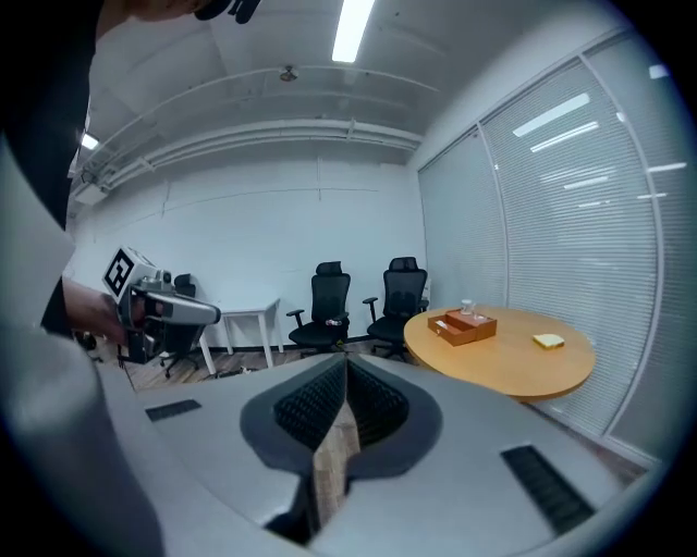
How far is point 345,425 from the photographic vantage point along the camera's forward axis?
93.3 cm

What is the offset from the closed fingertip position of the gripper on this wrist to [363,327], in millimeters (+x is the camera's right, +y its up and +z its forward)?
(181, -684, 2120)

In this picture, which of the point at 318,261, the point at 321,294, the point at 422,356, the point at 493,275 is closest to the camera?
the point at 422,356

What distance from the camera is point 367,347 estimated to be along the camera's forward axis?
81.01 inches

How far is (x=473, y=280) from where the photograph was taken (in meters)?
1.389

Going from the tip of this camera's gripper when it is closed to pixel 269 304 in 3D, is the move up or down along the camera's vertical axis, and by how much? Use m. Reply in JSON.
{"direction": "down", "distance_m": 0.248}

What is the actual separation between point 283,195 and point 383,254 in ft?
5.144

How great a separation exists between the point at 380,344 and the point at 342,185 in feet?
7.295

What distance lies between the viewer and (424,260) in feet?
7.152

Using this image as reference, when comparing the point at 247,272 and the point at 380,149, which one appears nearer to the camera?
the point at 247,272

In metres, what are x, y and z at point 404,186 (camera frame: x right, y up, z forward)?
(0.814, 1.341, 2.255)

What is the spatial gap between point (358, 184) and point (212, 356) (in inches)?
123.77

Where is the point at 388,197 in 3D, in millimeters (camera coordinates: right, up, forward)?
(541, 1120, 2217)

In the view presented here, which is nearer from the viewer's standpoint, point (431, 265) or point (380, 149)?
point (431, 265)

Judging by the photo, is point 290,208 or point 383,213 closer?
point 290,208

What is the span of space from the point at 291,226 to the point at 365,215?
994 millimetres

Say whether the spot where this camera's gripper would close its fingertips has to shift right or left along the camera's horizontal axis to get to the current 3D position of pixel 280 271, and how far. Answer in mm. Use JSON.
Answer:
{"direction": "left", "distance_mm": 886}

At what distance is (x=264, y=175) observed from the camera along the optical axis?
191.7 cm

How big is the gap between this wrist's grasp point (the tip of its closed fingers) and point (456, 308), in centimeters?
129.6

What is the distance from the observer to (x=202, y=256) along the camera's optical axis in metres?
1.798

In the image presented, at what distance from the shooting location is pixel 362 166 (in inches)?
84.78

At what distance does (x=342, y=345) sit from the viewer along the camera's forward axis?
7.027ft

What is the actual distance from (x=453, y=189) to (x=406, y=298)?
4.319 feet

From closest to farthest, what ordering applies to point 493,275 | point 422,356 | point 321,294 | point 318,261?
point 422,356
point 493,275
point 321,294
point 318,261

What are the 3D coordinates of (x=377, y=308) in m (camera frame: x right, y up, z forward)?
(0.370, -0.463, 2.244)

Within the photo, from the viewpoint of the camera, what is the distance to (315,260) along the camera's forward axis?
2.075m

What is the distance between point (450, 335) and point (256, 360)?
211.6 cm
